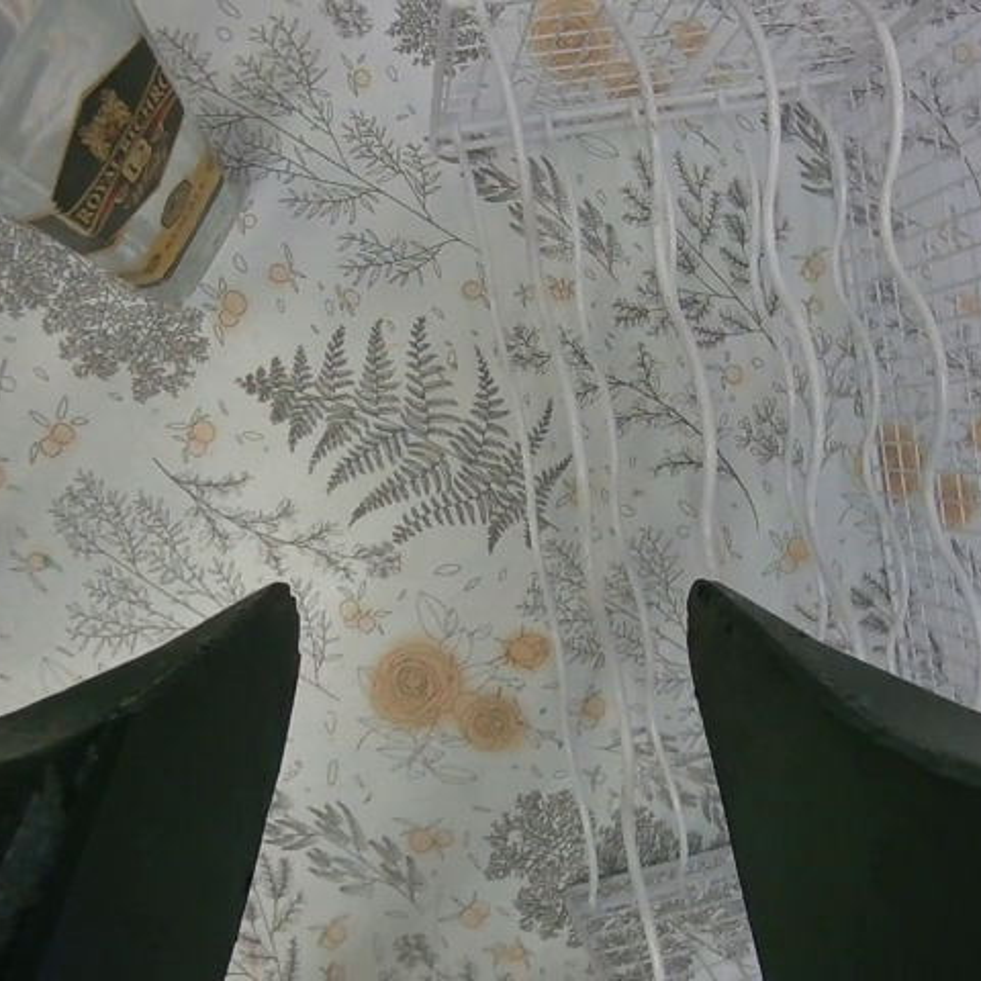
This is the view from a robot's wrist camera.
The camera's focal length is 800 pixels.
<question>Seen from the wrist camera, if the gripper carried a box over to the bottle seen at (43, 103), which way would the gripper move, left or right?</question>
<answer>left</answer>
<question>Suppose the left side of the image were blacked out. Would the bottle seen at (43, 103) be hidden?</question>
<answer>yes</answer>
